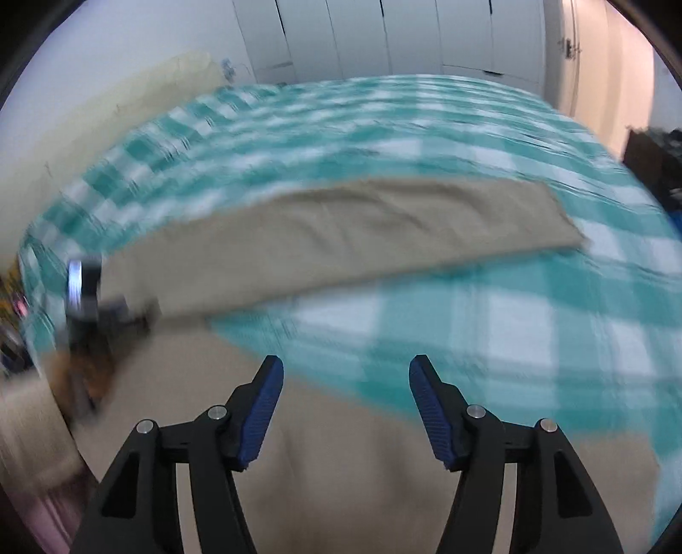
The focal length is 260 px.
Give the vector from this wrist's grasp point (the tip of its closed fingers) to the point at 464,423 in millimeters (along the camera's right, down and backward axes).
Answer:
(37, 5, 59)

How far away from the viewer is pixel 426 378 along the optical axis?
9.7 cm

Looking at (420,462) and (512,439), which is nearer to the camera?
(512,439)

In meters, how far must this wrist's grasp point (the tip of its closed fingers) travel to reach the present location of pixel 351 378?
0.088

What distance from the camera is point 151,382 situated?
0.227m

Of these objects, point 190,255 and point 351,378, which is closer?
point 351,378

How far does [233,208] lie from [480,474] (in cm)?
46.5

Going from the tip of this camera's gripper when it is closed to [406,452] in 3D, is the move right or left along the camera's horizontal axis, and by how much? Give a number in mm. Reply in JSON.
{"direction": "right", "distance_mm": 41}

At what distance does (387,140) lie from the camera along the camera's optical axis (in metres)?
0.449

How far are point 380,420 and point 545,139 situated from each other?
0.684 metres

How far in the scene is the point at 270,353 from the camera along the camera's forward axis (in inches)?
9.23

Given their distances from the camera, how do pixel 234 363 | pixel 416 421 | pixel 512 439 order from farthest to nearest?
1. pixel 234 363
2. pixel 416 421
3. pixel 512 439

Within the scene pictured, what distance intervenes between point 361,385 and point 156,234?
1.623 feet

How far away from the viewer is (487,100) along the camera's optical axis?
0.601 m

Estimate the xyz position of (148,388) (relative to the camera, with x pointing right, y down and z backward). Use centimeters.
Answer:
(-22.4, 10.8, -22.2)

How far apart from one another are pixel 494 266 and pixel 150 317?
0.433 metres

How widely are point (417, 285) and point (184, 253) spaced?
353mm

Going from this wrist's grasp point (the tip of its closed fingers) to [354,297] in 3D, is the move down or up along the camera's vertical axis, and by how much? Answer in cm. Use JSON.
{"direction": "up", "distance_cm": 3.2}

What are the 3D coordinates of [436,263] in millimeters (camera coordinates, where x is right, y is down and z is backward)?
(95, -31, -262)

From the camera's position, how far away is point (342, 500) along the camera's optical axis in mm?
137

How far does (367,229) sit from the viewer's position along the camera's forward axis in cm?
31.1

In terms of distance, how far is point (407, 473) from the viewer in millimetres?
144

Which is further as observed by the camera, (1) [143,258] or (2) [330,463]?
(1) [143,258]

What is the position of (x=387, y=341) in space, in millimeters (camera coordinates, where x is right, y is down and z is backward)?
(37, 42, -224)

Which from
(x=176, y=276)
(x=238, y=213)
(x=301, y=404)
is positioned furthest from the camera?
(x=238, y=213)

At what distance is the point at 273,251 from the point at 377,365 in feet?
0.641

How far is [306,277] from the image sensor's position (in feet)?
0.928
